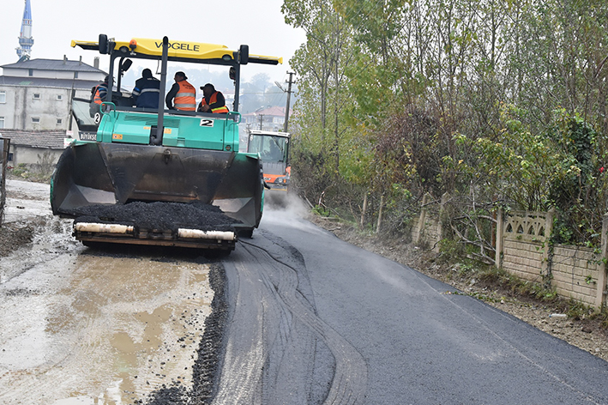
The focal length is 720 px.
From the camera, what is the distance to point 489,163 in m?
11.6

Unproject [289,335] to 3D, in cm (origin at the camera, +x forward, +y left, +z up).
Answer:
(708, 15, -132)

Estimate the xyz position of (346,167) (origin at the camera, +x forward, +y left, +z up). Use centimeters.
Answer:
(2087, -122, 101)

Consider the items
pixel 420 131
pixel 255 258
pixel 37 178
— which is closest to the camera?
pixel 255 258

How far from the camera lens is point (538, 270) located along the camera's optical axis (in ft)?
33.9

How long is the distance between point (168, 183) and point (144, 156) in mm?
583

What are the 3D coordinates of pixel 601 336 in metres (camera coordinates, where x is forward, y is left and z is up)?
(8.03, -3.28, -1.48)

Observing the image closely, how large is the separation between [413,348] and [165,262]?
529 cm

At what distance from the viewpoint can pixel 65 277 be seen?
363 inches

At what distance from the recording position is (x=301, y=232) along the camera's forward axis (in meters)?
18.3

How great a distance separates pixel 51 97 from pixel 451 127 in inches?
2495

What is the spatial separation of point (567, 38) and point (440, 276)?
4637mm

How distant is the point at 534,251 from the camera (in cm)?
1052

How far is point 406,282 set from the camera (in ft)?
35.9

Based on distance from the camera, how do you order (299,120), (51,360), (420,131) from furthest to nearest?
(299,120)
(420,131)
(51,360)

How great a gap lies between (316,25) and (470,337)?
25.2 m

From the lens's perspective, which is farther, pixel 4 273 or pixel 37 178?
pixel 37 178

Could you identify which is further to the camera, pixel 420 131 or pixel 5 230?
pixel 420 131

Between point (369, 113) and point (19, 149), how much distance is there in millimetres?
44717

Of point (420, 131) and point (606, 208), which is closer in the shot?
point (606, 208)

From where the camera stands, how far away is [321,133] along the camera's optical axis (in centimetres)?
2993

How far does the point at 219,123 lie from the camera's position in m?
12.4

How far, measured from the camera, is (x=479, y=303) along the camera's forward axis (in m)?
9.73
